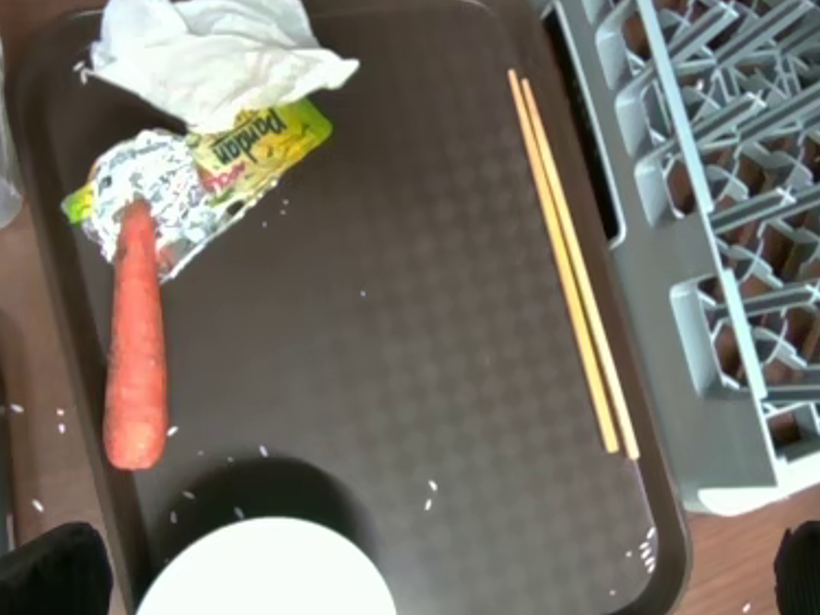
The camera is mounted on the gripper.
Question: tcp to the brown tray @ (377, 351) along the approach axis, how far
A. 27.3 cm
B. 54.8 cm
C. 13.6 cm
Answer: A

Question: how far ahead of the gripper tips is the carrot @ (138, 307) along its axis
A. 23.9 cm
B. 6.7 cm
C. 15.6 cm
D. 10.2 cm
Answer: A

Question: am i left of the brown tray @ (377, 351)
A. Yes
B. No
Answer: B

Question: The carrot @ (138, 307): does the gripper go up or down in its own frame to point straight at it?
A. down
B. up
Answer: A

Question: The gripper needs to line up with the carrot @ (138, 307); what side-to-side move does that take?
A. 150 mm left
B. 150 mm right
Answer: A

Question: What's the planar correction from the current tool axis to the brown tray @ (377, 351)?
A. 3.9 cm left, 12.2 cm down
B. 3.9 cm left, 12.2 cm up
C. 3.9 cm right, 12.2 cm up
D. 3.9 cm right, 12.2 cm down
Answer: A

